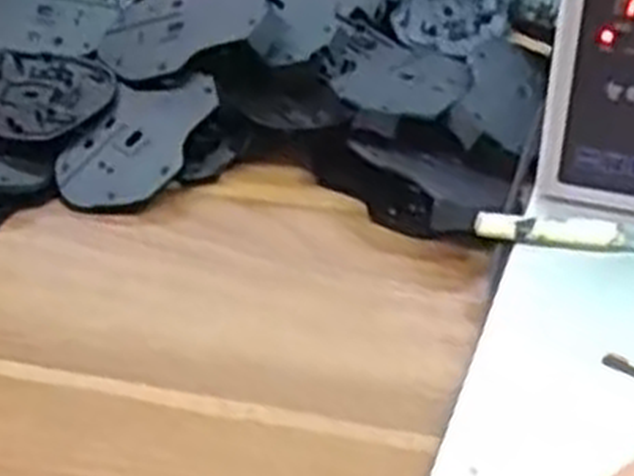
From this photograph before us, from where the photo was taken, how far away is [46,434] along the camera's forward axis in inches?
19.45

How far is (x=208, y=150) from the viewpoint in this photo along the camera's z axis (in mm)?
651

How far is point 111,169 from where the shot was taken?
0.635m

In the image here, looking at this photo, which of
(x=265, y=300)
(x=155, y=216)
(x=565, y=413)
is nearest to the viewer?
(x=565, y=413)

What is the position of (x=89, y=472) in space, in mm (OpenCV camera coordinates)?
(-102, 105, 478)

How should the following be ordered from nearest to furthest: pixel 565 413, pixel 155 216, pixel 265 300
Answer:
pixel 565 413 → pixel 265 300 → pixel 155 216

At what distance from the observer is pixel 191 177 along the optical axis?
0.644 metres

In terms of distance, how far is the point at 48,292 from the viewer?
1.897 feet

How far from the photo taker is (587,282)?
1.749 feet

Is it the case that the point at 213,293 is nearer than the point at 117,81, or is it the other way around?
the point at 213,293

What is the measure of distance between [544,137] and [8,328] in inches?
11.54

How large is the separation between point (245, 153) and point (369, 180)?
86mm

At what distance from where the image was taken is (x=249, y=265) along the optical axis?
59.1 centimetres

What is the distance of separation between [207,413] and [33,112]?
0.830 feet

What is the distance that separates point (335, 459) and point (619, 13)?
0.241 metres

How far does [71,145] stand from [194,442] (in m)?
0.233

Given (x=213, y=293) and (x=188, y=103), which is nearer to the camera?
(x=213, y=293)

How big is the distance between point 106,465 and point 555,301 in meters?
0.220

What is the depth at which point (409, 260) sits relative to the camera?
0.585 m

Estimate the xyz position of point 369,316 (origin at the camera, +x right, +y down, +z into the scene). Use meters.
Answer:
(0.026, 0.039, 0.554)

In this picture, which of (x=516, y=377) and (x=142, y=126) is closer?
(x=516, y=377)

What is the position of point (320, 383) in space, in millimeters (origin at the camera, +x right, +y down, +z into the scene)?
(2, 69, 521)

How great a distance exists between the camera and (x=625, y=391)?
1.567 ft
